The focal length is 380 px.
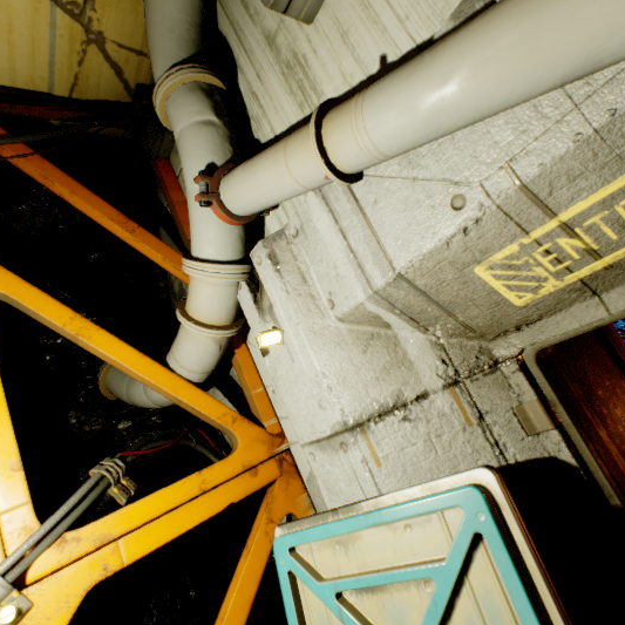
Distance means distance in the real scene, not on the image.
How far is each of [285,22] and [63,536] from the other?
4.18 metres

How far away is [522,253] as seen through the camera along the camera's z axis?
1.93m

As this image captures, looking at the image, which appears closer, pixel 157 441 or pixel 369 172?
pixel 369 172

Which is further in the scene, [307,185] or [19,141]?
[19,141]

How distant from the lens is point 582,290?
1995 millimetres

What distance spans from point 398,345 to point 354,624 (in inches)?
65.4

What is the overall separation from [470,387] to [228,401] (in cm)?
326

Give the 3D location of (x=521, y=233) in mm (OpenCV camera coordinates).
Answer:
(1009, -381, 1856)

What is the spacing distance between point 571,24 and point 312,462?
2.86 metres

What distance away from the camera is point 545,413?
2282 millimetres

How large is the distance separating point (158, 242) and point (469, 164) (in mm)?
3420

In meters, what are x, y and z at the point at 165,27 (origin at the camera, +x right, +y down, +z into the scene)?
(-1.21, -2.34, 3.09)

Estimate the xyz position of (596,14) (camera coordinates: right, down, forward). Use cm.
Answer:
(85, -89, 116)

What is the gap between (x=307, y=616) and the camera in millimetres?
2383

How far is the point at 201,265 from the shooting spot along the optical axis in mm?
3076

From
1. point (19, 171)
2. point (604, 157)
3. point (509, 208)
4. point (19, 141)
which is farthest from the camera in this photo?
point (19, 171)

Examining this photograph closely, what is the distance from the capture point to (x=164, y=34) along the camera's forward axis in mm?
3097

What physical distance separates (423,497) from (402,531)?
11.0 inches

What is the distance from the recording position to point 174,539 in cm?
434

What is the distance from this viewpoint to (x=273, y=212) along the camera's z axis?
11.3 ft

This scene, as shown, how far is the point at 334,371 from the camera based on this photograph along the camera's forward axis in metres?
2.68

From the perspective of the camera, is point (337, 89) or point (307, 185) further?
point (337, 89)

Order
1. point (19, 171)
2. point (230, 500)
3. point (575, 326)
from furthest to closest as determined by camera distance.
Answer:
1. point (19, 171)
2. point (230, 500)
3. point (575, 326)
